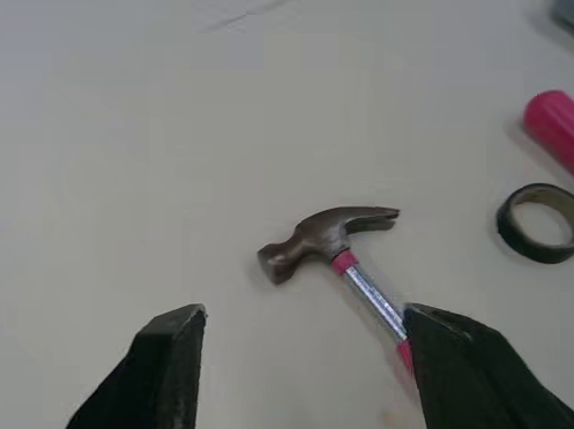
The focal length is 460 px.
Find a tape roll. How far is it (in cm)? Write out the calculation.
Location: (539, 193)
Edges: (518, 251), (573, 195)
Span in pixels = √((573 - 518)² + (251 - 195)²) = 78 px
Actual span ≈ 4.2 cm
Distance from the camera = focal length · actual span / span in pixels = 460 · 4.2 / 78 = 24.8 cm
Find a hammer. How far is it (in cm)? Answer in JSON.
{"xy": [319, 238], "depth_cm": 23.0}
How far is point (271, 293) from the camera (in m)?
0.23
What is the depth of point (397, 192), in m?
0.25
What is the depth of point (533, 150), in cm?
25.6
